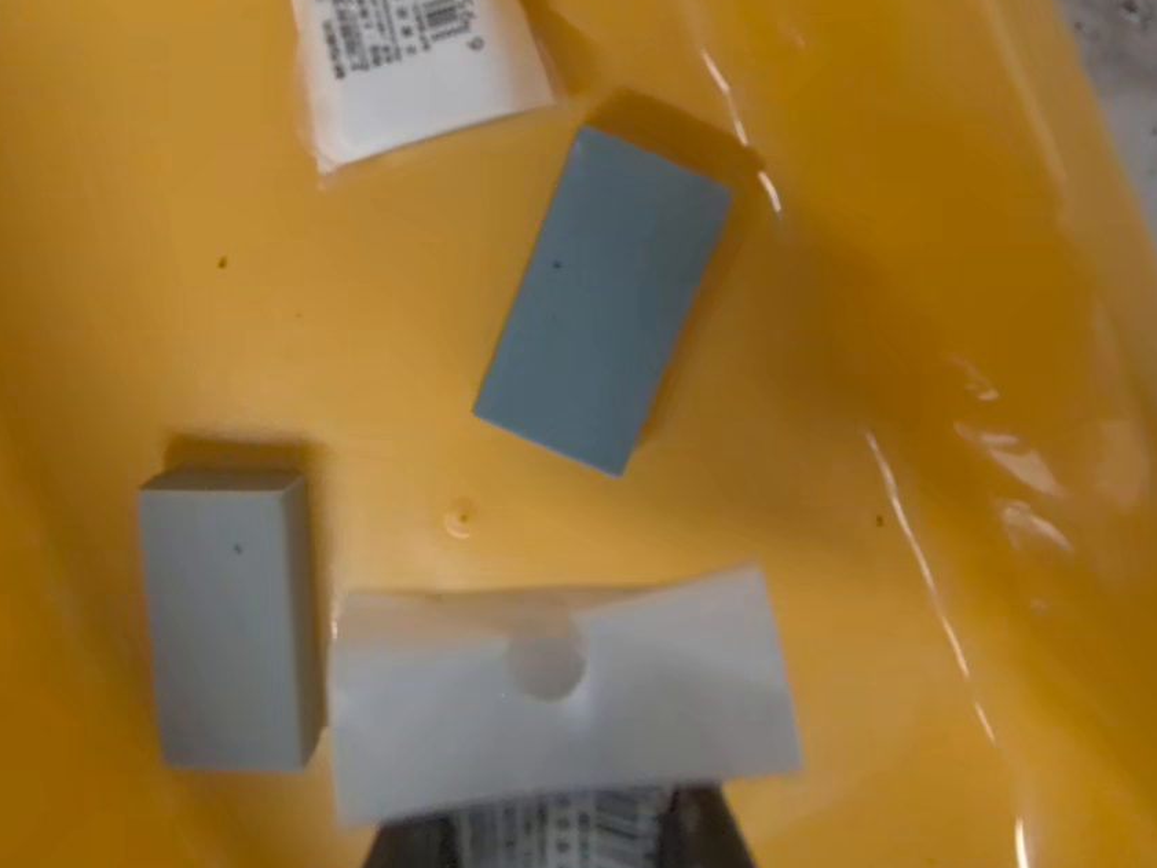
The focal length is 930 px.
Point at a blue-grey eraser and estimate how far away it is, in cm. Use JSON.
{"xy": [601, 299], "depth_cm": 13.8}
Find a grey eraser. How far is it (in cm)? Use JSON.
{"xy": [230, 625], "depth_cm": 15.0}
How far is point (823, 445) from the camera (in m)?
0.150
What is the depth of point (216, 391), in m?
0.153
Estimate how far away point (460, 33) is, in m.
0.133
